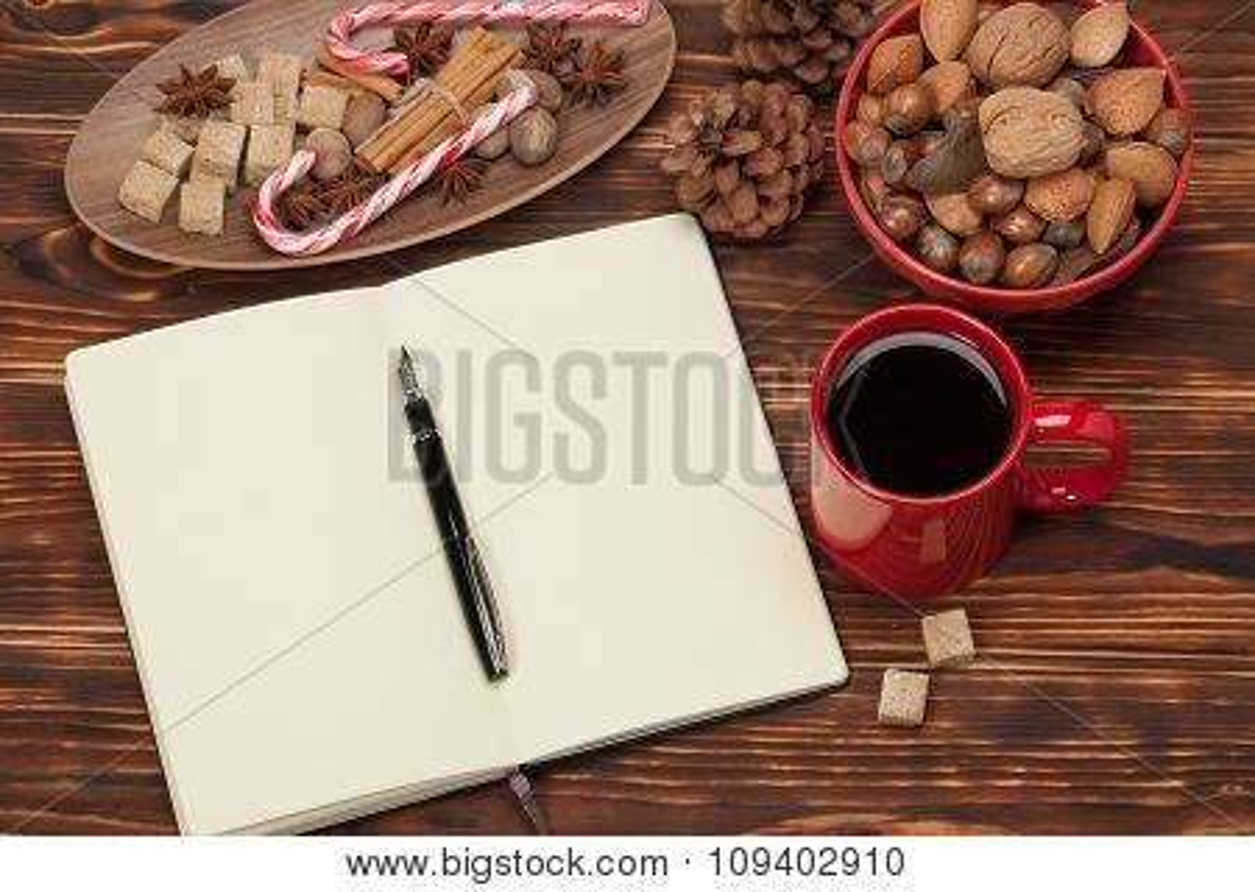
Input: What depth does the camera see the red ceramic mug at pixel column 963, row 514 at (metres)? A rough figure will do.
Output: Roughly 1.02 m.
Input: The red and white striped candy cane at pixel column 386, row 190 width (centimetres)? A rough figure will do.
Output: Roughly 4 cm.
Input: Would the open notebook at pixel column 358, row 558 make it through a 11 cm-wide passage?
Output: Nope.
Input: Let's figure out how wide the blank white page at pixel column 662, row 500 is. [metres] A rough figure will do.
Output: Roughly 0.12 m.
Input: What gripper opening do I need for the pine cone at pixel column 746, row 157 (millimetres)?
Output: Roughly 63 mm.
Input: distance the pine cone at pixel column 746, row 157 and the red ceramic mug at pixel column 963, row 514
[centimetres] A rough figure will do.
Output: Roughly 19 cm.
